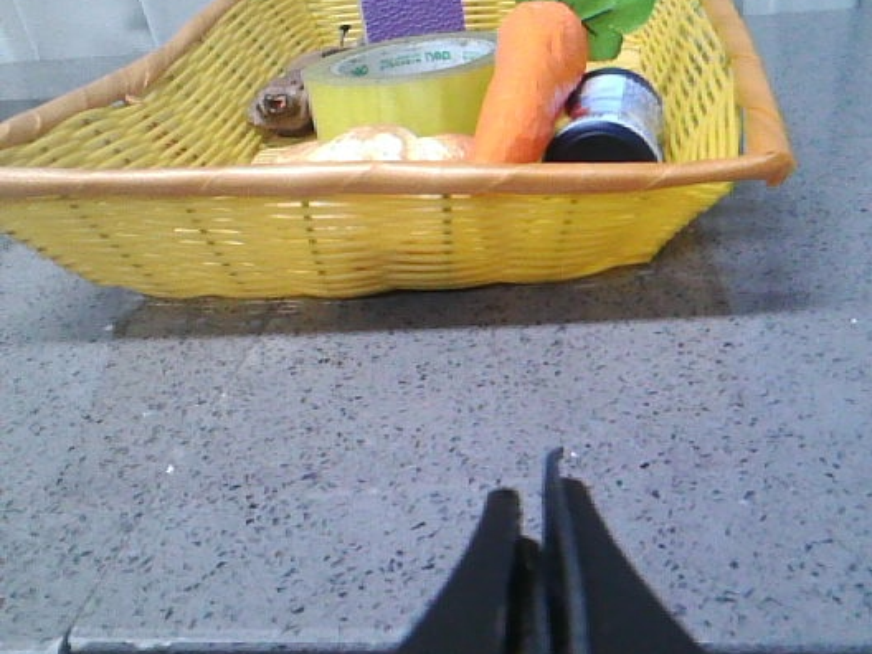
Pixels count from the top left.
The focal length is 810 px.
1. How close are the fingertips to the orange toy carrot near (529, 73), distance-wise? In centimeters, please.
23.5
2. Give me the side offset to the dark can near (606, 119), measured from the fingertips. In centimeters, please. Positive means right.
+2.7
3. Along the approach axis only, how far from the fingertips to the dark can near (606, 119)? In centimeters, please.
21.9
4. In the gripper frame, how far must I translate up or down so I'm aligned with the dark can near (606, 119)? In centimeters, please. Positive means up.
+3.6
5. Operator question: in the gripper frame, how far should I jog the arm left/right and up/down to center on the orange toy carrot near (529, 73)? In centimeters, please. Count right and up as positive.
(-0.2, +5.2)
